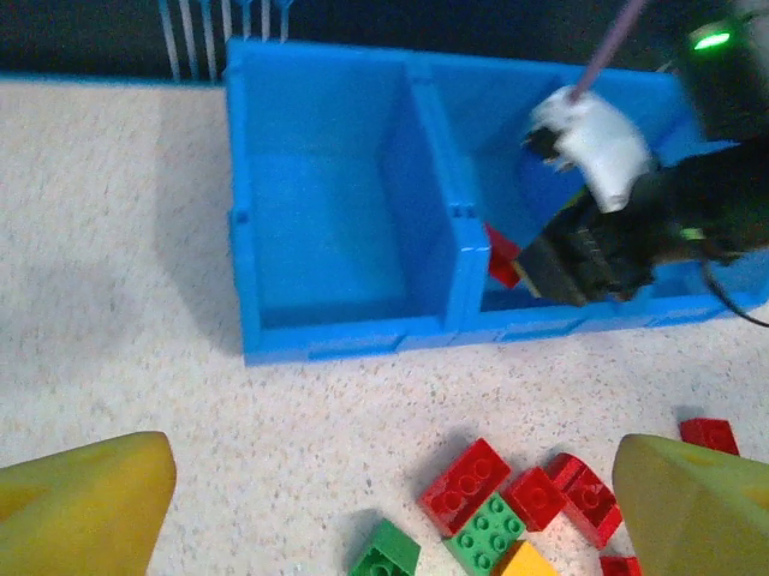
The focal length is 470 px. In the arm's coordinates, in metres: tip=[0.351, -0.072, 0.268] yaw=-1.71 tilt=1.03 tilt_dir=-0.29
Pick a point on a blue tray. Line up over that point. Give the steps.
Blue tray: at (350, 342)
Where the gripper would land: (301, 531)
Offset right in the image ≈ 0.019 m
Offset up in the image ≈ 0.115 m
Image right, in the arm's axes = (cos(yaw), sin(yaw)) = (cos(-1.71), sin(-1.71)) = (-0.139, -0.990)
Image up, in the arm's axes = (-sin(yaw), cos(yaw)) = (0.990, -0.139)
Move = offset right × image right + offset up × image up = 0.019 × (-0.139, -0.990) + 0.115 × (0.990, -0.139) = (0.111, -0.035) m
Target = tip + move = (0.351, -0.072) + (0.111, -0.035) = (0.462, -0.107) m
Length of the move = √(0.111² + (-0.035)²) = 0.116 m
Lined up before moving (within 0.02 m)? 0.116 ≥ 0.02, so no
